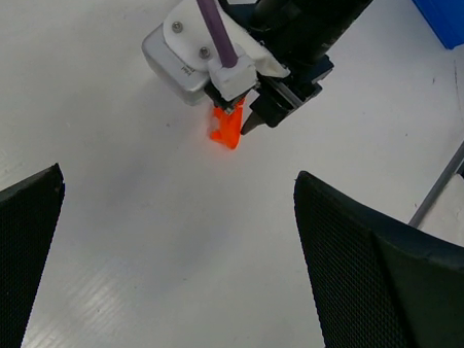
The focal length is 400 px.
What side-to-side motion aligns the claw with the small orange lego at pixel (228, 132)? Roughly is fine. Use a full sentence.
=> Measured left/right from the fingertips, the small orange lego at pixel (228, 132) sits 4cm to the right.
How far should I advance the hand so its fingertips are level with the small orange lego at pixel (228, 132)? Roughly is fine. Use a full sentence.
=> Only counting the approach direction, the small orange lego at pixel (228, 132) is forward of the fingertip plane by 17cm.
